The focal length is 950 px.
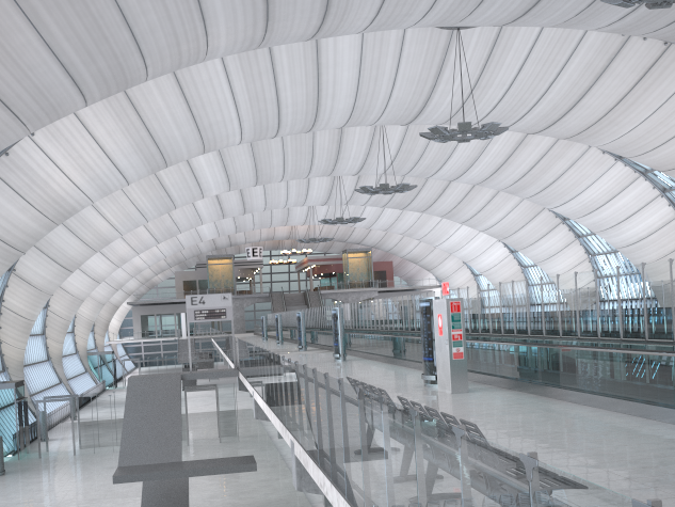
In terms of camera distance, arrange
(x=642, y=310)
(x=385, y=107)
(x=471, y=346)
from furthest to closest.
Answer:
(x=385, y=107) > (x=471, y=346) > (x=642, y=310)

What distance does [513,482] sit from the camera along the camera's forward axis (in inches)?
143

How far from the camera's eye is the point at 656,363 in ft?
40.1

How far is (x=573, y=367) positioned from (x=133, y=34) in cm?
1830

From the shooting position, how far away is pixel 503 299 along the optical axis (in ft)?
76.1

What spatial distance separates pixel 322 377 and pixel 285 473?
31749 millimetres

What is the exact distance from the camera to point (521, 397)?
16.2 meters

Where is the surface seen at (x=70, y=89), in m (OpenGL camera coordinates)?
(-8.04, 4.94, -29.50)

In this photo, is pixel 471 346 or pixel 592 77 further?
pixel 592 77

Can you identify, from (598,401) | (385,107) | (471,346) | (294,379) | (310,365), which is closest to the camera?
(294,379)

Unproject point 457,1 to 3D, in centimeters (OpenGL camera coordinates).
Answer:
(407, 844, -3220)

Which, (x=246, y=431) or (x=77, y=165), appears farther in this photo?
(x=246, y=431)

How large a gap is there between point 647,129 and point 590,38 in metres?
8.20

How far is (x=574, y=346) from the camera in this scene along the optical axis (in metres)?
14.9

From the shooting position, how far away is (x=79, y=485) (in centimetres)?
4060

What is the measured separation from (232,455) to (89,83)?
2272 centimetres

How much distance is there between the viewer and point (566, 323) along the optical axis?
755 inches

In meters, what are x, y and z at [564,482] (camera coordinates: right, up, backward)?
(0.76, -0.77, -3.10)

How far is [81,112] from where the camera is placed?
42.1 m

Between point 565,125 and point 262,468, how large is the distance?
24751 millimetres

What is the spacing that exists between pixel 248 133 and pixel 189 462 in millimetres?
26454

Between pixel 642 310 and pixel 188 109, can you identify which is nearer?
pixel 642 310

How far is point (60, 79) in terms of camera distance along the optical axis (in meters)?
28.6
